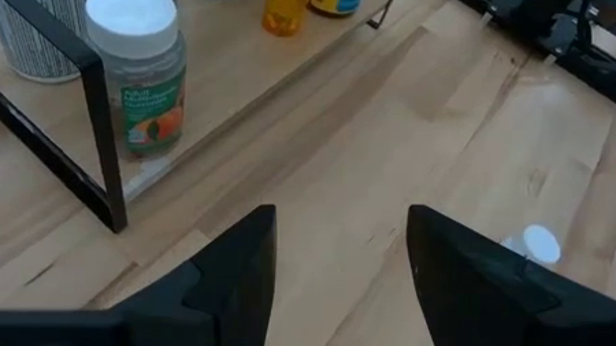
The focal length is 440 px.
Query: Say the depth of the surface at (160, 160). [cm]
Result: The camera is 33.4 centimetres from the surface at (160, 160).
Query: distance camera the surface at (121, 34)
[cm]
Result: The camera is 23.7 centimetres from the surface at (121, 34).
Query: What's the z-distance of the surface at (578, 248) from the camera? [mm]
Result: It's roughly 460 millimetres from the lens.
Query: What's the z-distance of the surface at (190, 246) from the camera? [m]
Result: 0.354 metres from the camera.
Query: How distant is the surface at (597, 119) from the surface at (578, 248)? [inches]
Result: It's about 9.0 inches.
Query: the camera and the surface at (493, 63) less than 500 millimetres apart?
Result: nope
